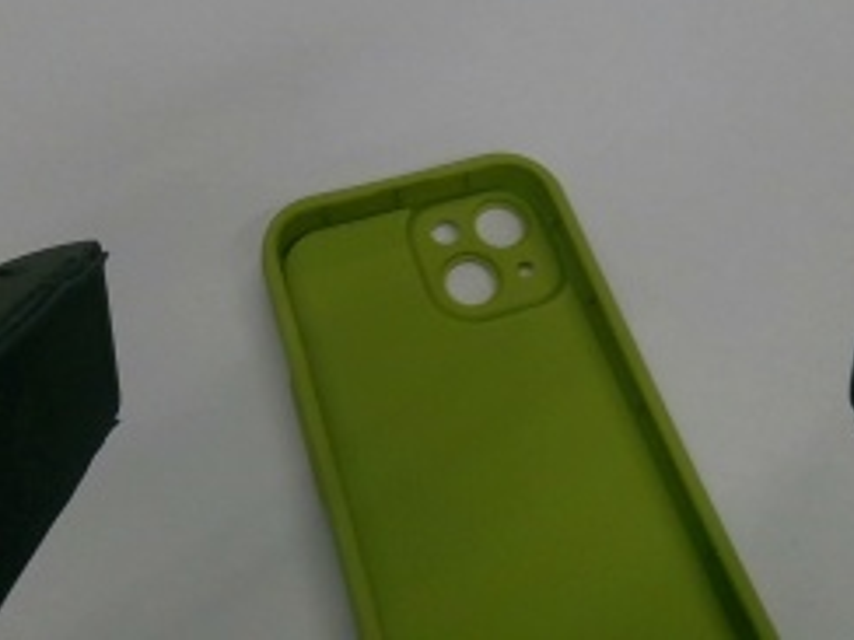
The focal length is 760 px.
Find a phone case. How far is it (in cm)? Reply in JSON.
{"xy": [502, 445], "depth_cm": 17.0}
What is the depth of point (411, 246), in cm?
19.3
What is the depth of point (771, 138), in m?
0.220
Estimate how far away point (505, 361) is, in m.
0.179
